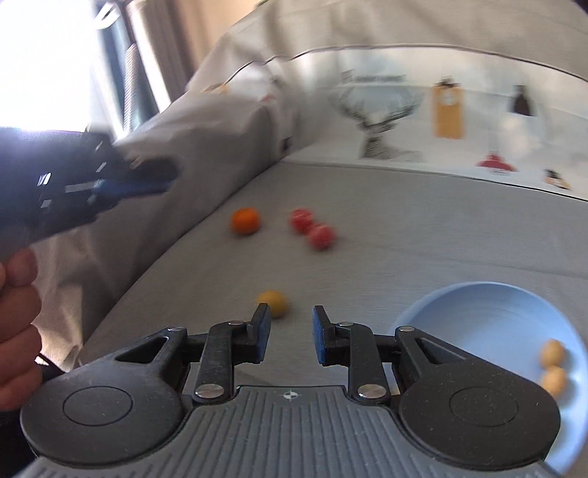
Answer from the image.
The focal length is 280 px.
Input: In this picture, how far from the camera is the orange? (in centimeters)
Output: I'd estimate 37.2 cm.
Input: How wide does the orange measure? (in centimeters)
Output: It measures about 4.1 cm.
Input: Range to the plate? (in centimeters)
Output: Estimated at 20.4 cm.
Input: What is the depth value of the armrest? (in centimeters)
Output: Somewhere near 35.5 cm.
